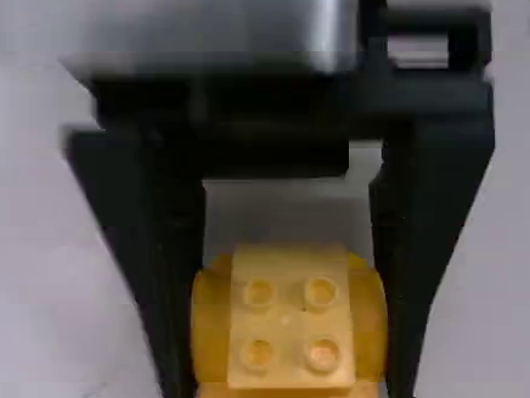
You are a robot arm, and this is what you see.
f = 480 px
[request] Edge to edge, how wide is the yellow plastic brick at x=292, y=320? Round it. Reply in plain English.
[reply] Width-wise, the yellow plastic brick at x=292, y=320 comes in at 0.03 m.
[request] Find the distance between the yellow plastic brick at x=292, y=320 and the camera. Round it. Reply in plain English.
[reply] The z-distance from the camera to the yellow plastic brick at x=292, y=320 is 0.12 m.
